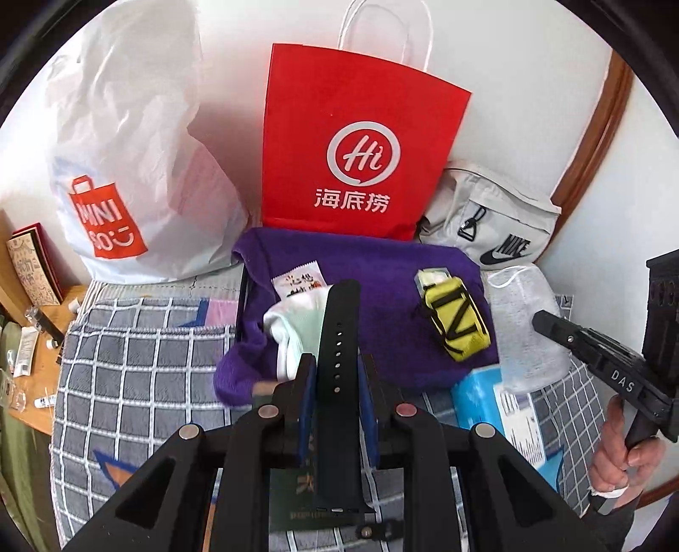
purple towel (x, y): (382,263)
checked blanket in frame: Yes.
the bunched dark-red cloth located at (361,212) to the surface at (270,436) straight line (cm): Not in the image.
the surface at (506,442) depth from viewpoint (cm): 6
distance from camera to the blue box located at (479,403) (cm): 22
